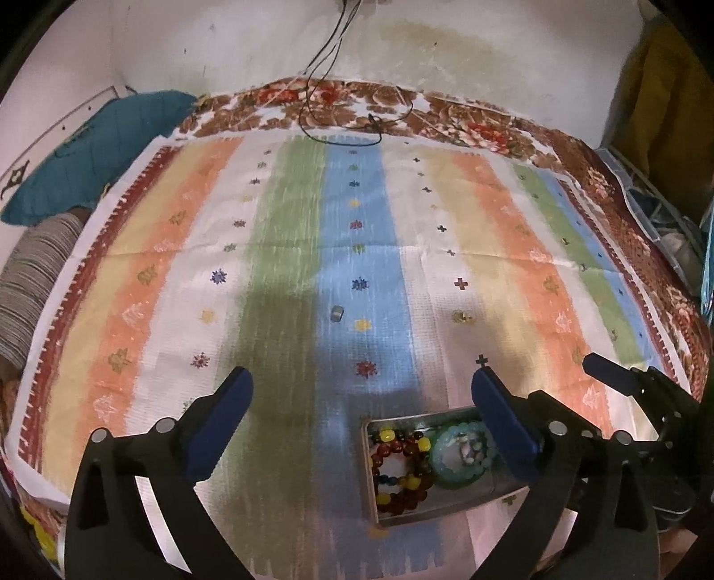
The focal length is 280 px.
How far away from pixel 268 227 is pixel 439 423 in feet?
1.156

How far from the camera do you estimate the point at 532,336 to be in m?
0.331

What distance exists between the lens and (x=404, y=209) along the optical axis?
17.80 inches

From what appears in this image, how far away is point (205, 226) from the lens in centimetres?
38.2

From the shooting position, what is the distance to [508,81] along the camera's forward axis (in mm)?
673

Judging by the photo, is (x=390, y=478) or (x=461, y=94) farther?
(x=461, y=94)

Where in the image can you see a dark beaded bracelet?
(401, 468)

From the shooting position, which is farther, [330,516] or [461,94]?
[461,94]

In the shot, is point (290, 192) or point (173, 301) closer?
point (173, 301)

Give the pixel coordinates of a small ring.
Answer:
[336,313]

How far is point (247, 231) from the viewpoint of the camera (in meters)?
0.384

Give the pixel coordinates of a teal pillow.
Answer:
[98, 147]

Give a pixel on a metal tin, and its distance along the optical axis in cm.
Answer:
[404, 515], 19.4 cm

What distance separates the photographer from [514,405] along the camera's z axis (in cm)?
7.9

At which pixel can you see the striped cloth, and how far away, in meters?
(290, 249), 0.373 meters

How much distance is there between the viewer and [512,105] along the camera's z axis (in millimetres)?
754

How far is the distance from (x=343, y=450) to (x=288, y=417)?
6.3 cm

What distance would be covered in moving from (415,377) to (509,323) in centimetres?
16.2

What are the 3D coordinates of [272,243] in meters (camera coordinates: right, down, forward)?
(-0.129, -0.074, 0.377)

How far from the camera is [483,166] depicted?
60.7 centimetres

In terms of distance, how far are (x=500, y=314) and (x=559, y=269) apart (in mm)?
211

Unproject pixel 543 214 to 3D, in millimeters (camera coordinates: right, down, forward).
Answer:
(432, -190, 528)

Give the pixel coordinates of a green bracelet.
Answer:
(459, 454)
